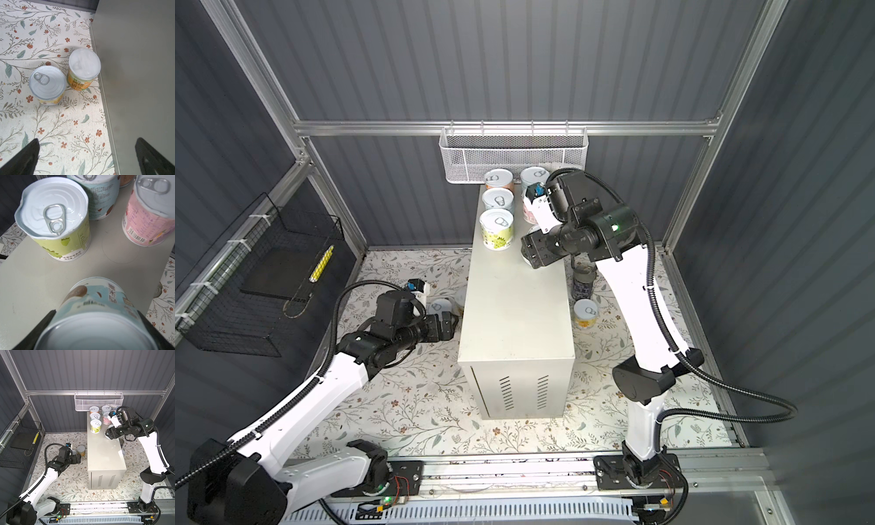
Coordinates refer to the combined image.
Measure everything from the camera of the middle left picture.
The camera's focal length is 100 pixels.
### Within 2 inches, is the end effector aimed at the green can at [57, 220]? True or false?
False.

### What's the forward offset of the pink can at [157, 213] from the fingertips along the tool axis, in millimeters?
About 45 millimeters.

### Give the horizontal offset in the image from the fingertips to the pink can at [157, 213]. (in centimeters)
6.3 centimeters right.

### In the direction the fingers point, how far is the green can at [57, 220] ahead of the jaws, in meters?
About 0.039 meters.

